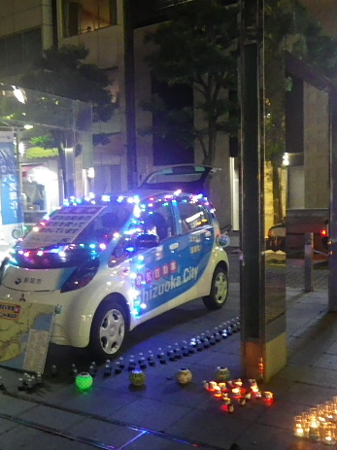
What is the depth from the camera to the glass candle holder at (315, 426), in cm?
301.4
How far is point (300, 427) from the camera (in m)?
2.938
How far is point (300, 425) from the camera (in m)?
2.938
